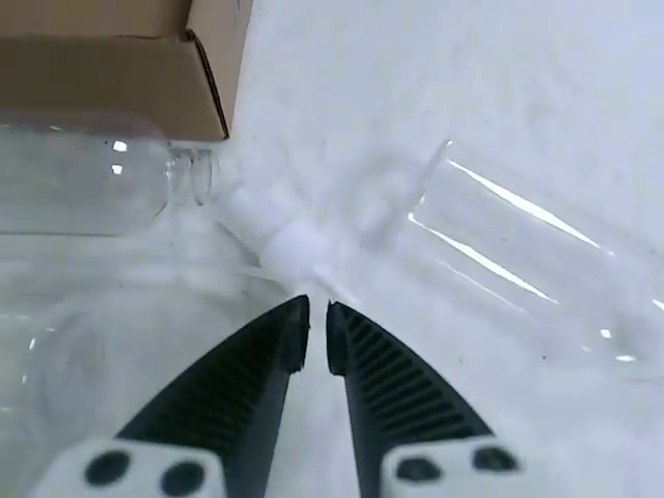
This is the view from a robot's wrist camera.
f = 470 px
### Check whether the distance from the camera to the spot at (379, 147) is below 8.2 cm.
Nope.

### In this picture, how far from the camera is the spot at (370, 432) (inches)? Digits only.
3.5

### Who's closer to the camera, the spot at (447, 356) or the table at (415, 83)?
spot at (447, 356)

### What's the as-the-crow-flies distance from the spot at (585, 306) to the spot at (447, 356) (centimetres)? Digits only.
6.1

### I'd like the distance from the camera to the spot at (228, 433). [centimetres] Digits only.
8.5

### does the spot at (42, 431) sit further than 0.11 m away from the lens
Yep.

